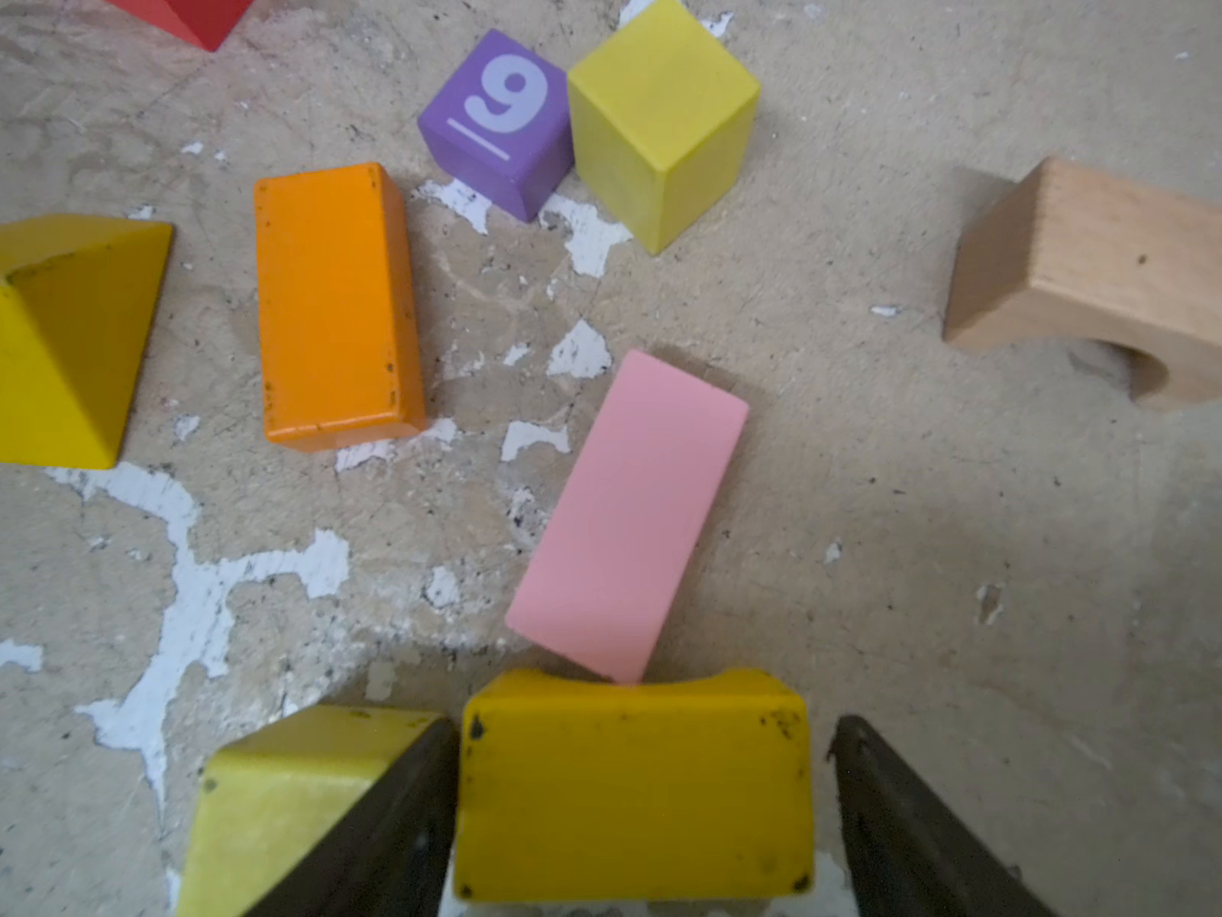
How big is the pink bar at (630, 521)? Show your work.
Real span ≈ 5.9 cm
Edges: (569, 658), (696, 378)
Span in pixels = sqrt((696 - 569)^2 + (658 - 378)^2) = 307 px
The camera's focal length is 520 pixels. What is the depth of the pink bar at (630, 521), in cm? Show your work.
Distance = focal length * real span / span in pixels = 520 * 5.9 / 307 = 10.0 cm
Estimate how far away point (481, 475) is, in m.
0.12
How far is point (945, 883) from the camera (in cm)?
6.1
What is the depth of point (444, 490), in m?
0.12
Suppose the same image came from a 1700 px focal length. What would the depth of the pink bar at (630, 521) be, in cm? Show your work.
Distance = focal length * real span / span in pixels = 1700 * 5.9 / 307 = 32.7 cm
